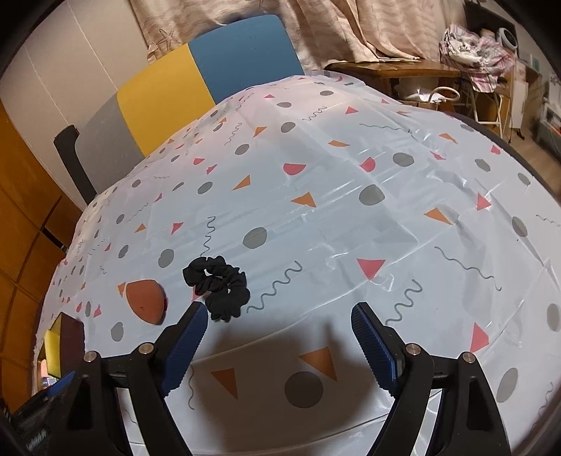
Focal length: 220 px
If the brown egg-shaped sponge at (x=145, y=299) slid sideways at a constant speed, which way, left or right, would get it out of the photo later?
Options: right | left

right

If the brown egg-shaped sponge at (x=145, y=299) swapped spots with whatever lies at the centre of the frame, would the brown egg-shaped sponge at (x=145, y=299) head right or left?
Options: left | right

right

